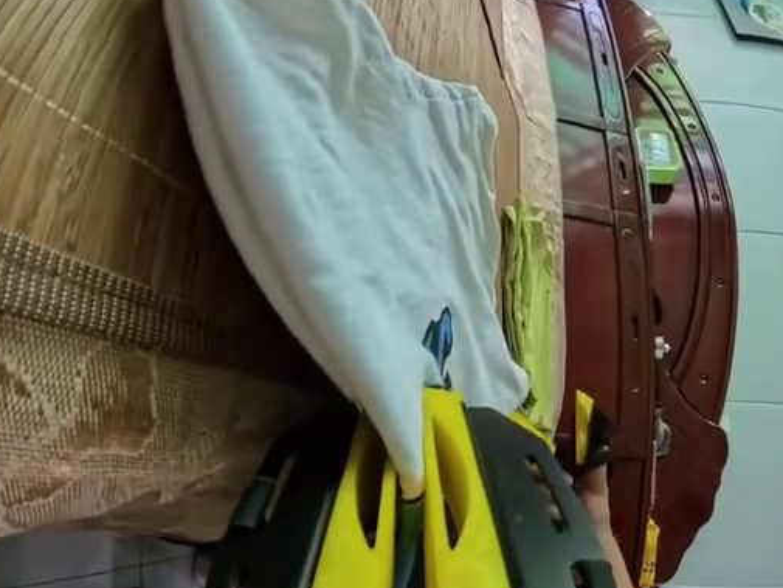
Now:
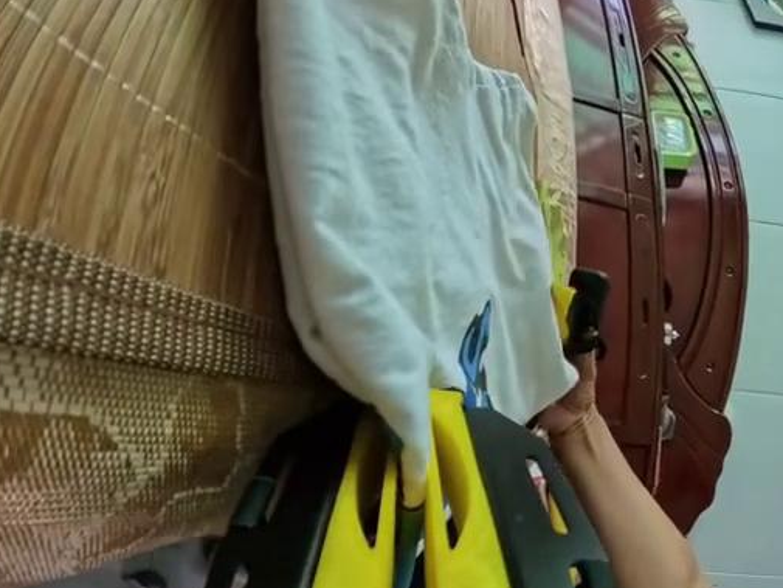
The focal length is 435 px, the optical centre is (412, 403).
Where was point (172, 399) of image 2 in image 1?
[82, 359]
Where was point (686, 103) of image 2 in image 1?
[670, 119]
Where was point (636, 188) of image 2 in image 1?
[622, 204]
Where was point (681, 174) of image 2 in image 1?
[668, 189]
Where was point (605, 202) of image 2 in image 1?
[591, 219]
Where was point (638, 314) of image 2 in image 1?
[628, 328]
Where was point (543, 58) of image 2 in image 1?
[525, 80]
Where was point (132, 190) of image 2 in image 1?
[50, 182]
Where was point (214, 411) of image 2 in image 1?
[125, 376]
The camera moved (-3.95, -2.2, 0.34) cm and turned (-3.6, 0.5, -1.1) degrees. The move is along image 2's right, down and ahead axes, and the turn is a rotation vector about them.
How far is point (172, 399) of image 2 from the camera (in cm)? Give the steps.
Match in image 1: (82, 359)
Lens distortion: too large to triangulate
Depth by eye ≈ 10.7 cm
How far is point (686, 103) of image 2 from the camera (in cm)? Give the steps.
Match in image 1: (670, 119)
Lens distortion: too large to triangulate
Depth by eye ≈ 141.0 cm
